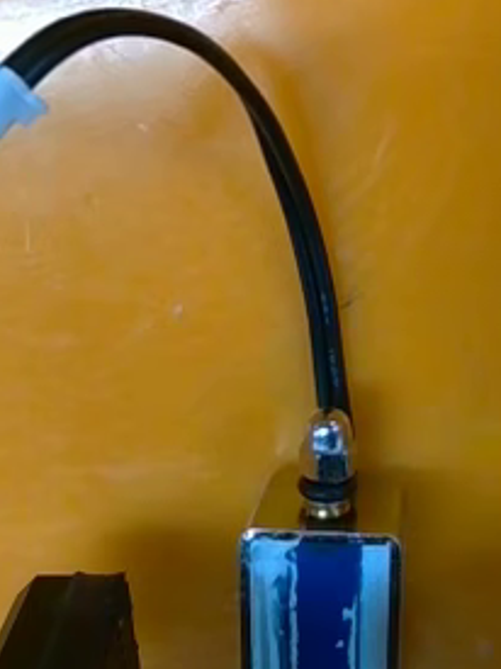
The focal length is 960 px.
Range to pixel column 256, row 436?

11.1 centimetres

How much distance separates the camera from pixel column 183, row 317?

10.9 centimetres

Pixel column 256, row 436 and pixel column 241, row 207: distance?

2.6 centimetres

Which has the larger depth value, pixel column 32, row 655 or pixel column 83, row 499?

pixel column 83, row 499

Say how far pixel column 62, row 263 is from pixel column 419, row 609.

5.5 centimetres

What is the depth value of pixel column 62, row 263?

10.9 centimetres

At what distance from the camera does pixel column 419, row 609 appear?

11.3 centimetres

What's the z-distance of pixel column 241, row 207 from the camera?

10.5 centimetres

